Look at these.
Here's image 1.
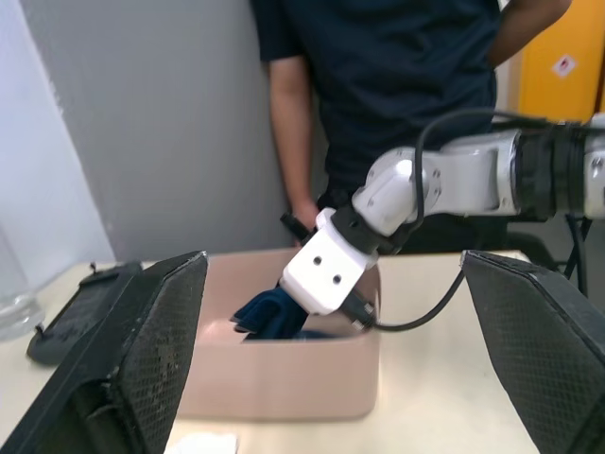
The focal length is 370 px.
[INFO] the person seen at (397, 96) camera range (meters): 0.61
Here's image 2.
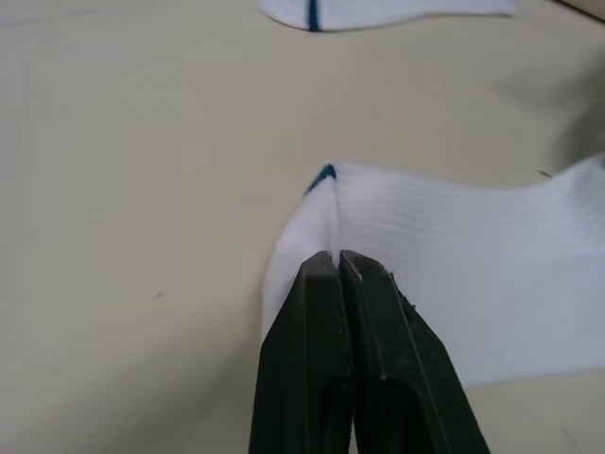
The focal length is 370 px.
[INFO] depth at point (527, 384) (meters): 0.10
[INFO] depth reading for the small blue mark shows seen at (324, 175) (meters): 0.14
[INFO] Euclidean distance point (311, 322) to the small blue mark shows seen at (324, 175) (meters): 0.08
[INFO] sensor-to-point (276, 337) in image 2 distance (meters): 0.07
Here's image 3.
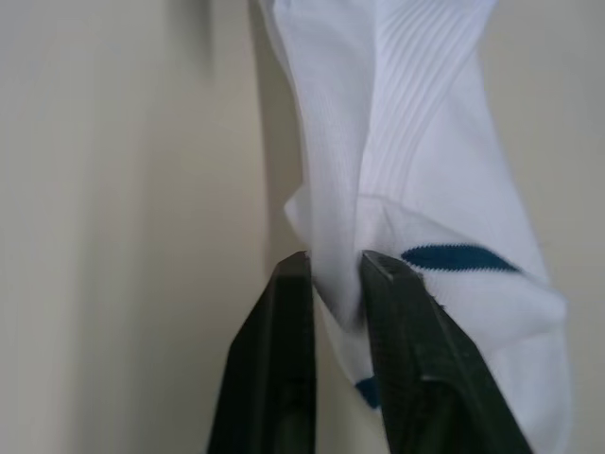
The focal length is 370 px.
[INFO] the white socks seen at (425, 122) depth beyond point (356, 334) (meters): 0.04
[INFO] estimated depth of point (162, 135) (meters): 0.14
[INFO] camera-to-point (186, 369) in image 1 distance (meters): 0.08
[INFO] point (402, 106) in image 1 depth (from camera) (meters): 0.62
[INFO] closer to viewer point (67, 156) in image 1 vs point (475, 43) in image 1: point (475, 43) in image 1
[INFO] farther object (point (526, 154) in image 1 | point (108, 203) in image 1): point (108, 203) in image 1
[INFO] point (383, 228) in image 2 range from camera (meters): 0.12
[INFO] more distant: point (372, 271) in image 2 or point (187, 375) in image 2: point (187, 375) in image 2
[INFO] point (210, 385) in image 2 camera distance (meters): 0.10
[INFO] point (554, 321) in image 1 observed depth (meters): 0.07
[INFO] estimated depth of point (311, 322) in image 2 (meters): 0.06
